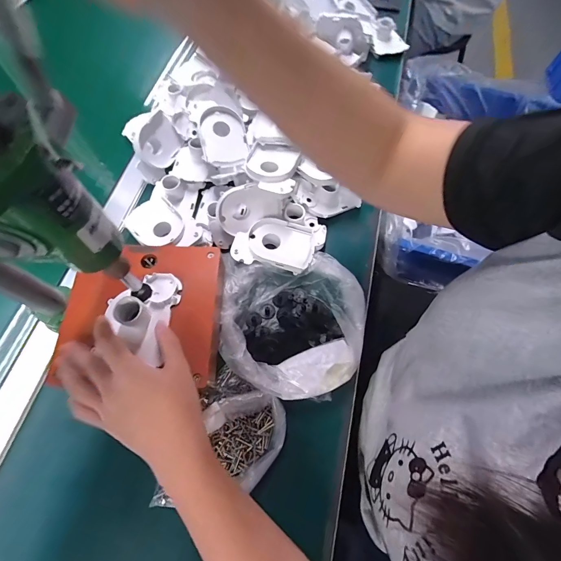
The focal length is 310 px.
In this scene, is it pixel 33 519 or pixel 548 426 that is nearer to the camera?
pixel 548 426

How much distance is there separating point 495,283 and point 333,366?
6.80 inches

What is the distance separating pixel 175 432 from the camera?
24.6 centimetres

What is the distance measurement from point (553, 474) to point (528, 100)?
907 millimetres

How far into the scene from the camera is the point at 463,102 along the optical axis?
0.797 meters

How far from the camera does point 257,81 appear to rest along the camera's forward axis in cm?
21.1

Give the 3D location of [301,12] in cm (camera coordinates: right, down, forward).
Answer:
(3.7, -47.0, 54.9)

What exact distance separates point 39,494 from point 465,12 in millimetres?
1425

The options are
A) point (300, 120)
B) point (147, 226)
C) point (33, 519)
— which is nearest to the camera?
point (300, 120)

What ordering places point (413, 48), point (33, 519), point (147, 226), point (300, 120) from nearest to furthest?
point (300, 120)
point (33, 519)
point (147, 226)
point (413, 48)

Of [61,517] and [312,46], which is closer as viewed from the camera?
[312,46]

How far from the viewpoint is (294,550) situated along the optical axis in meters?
0.271

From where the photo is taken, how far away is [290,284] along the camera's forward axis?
0.404 metres

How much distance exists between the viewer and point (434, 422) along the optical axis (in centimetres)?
25.5

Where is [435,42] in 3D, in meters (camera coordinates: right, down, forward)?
(0.509, -0.780, 1.025)

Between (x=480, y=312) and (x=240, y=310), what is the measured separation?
254 millimetres

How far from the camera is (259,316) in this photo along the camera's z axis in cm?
39.6

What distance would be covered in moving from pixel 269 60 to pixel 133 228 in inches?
11.38

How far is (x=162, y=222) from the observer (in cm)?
41.4

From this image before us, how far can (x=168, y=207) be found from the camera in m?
0.423

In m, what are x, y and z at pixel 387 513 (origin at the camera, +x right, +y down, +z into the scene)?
(0.084, 0.183, 0.245)

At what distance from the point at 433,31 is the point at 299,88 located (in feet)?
3.650

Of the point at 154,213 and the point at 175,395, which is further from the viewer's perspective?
the point at 154,213
